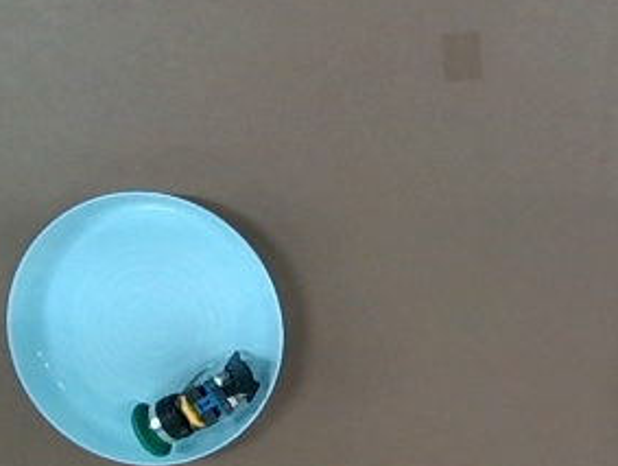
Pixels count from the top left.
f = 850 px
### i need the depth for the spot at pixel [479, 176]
53.9cm

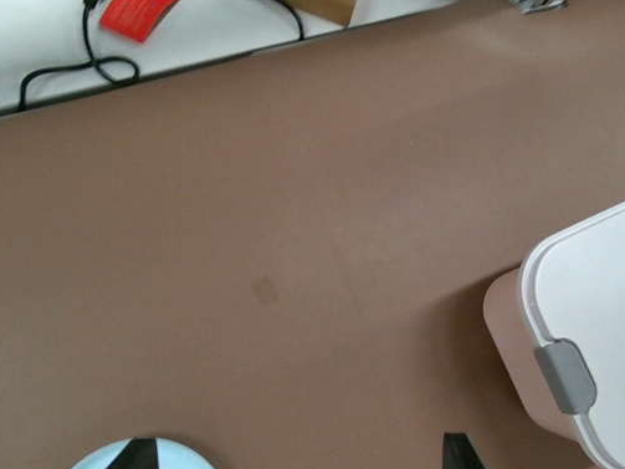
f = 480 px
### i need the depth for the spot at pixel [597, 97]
67.1cm

